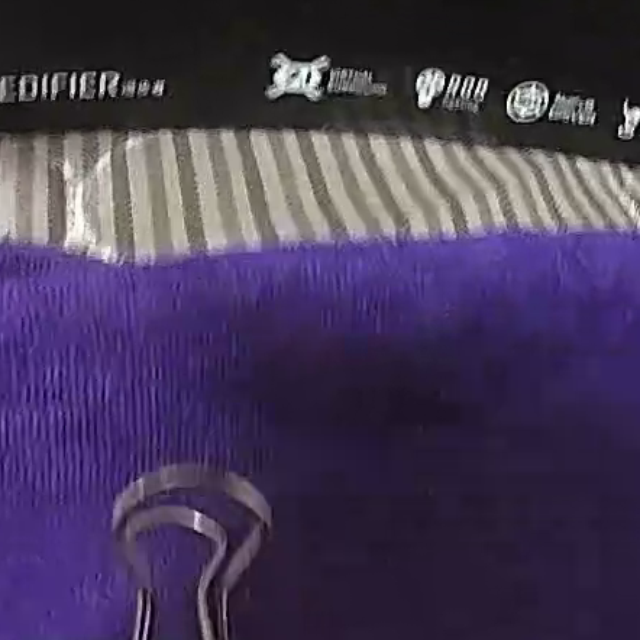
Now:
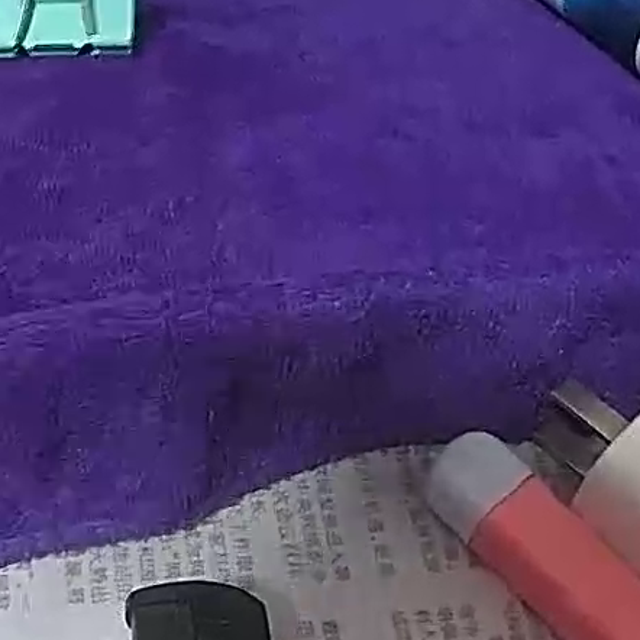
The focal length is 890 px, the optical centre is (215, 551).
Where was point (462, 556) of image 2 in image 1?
out of view
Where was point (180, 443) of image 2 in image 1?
out of view
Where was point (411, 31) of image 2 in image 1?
out of view
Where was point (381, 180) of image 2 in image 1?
out of view
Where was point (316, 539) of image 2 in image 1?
out of view
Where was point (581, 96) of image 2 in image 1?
out of view
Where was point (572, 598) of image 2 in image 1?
out of view
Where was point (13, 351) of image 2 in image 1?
out of view
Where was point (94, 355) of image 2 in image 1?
out of view
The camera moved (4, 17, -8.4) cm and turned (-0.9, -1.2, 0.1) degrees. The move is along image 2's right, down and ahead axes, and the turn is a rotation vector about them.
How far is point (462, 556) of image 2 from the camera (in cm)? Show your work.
Same point in image 1: out of view, so can't triangulate
Estimated depth ≈ 15.0 cm
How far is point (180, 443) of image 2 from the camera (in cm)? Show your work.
Same point in image 1: out of view, so can't triangulate
Estimated depth ≈ 13.4 cm
